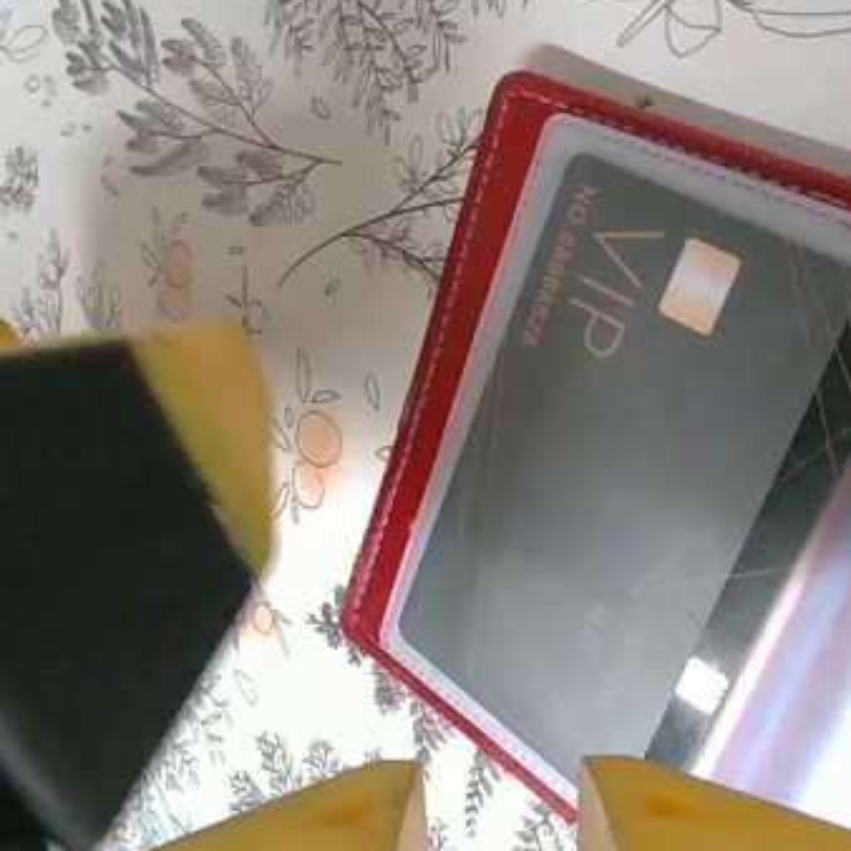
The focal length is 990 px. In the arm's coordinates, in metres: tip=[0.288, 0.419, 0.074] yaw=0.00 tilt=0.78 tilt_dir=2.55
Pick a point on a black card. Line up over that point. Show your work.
Black card: pixel (665, 358)
Spot straight below the gripper: (763, 663)
Error right in the picture ≈ -0.015 m
Error up in the picture ≈ 0.044 m
Picture right, in the arm's axes = (cos(yaw), sin(yaw)) = (cos(0.00), sin(0.00)) = (1.000, 0.000)
Picture up, in the arm's axes = (-sin(yaw), cos(yaw)) = (0.000, 1.000)
Move = error right * picture right + error up * picture up = -0.015 * (1.000, 0.000) + 0.044 * (0.000, 1.000) = (-0.015, 0.044) m
Goal = tip + move = (0.288, 0.419) + (-0.015, 0.044) = (0.273, 0.463) m
Length of the move = sqrt((-0.015)^2 + 0.044^2) = 0.046 m
Lined up before moving (within 0.02 m)? 0.046 >= 0.02, so no
